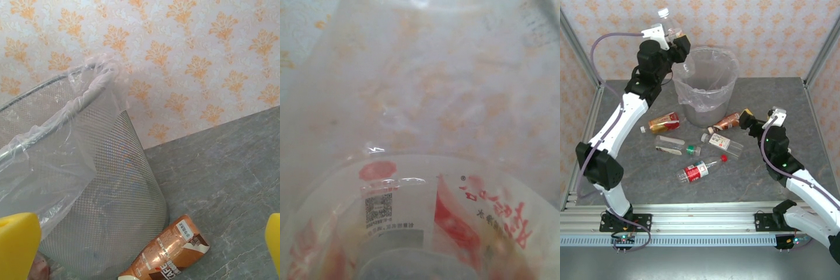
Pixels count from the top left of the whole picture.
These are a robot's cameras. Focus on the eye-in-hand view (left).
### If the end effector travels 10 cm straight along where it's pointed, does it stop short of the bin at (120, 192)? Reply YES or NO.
YES

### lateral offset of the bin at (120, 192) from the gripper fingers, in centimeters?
4.1 cm left

